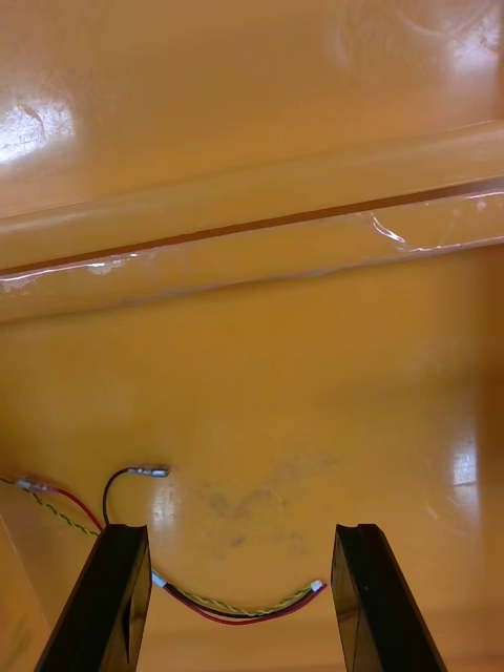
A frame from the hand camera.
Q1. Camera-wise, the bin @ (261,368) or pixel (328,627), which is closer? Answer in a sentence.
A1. Depth-wise, of the bin @ (261,368) and pixel (328,627), the nearer is the bin @ (261,368).

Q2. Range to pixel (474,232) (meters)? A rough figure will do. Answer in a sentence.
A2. The z-distance from the camera to pixel (474,232) is 0.12 m.

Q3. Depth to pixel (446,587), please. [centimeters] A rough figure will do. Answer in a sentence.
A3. Relative to the camera, pixel (446,587) sits at a depth of 24 cm.

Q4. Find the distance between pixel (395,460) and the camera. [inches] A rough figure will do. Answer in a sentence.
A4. Measured from the camera, pixel (395,460) is 9 in away.

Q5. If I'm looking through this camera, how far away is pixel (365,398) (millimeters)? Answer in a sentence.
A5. From the lens, pixel (365,398) is about 209 mm away.

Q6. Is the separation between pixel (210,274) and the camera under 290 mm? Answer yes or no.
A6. yes

